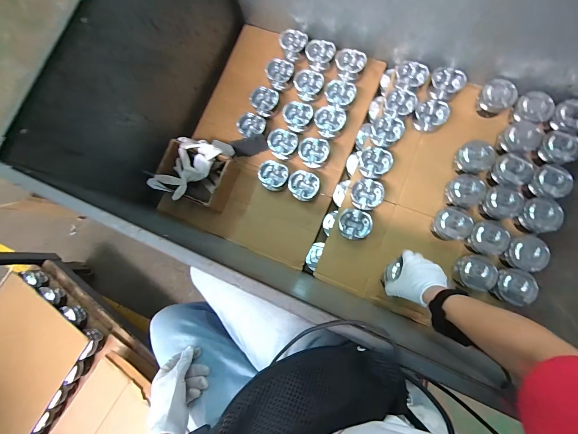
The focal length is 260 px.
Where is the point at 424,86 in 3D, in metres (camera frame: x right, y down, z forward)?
(0.388, -0.374, 0.750)

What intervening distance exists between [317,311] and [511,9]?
0.74 meters

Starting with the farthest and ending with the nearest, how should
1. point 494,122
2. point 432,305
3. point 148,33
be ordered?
point 494,122, point 148,33, point 432,305

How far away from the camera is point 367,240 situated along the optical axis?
72.7cm

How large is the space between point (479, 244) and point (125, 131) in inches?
35.85

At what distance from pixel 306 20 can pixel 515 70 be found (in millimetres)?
587

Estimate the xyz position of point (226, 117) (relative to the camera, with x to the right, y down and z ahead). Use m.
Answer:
(-0.211, -0.338, 0.891)

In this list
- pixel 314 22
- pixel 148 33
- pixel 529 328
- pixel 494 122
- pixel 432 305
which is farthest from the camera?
pixel 314 22

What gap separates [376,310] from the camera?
69.0 centimetres

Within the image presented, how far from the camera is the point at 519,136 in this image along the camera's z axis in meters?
0.66

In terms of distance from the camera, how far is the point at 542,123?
691 millimetres

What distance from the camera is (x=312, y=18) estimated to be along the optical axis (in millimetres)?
784

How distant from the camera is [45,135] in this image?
49.1 centimetres

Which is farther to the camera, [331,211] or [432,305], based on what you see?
[331,211]

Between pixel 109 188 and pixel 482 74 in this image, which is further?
pixel 482 74

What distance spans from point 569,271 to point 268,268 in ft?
3.26

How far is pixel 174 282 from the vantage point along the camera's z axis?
105.8cm

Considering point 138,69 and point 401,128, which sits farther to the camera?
point 401,128

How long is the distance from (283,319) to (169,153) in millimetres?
592

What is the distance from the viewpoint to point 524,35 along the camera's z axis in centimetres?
58.9

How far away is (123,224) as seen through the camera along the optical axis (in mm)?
388

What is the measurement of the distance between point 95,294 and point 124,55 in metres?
0.82

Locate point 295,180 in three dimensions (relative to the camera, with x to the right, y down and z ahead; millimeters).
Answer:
(19, -106, 757)
